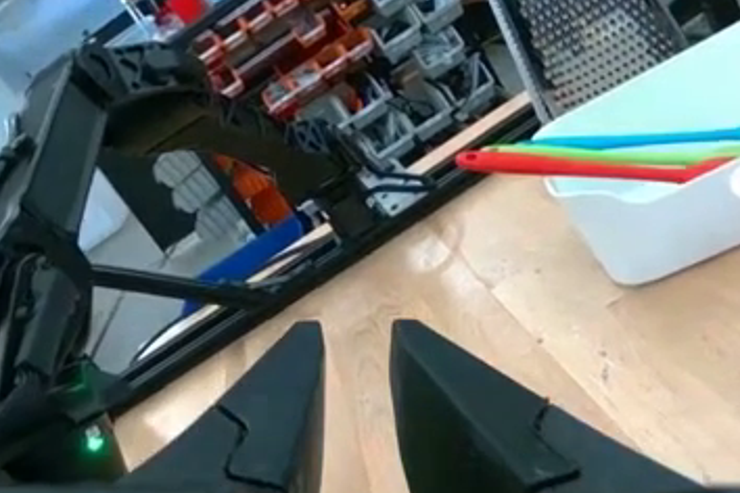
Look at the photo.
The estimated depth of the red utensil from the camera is 46.2 cm.
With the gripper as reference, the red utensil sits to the right.
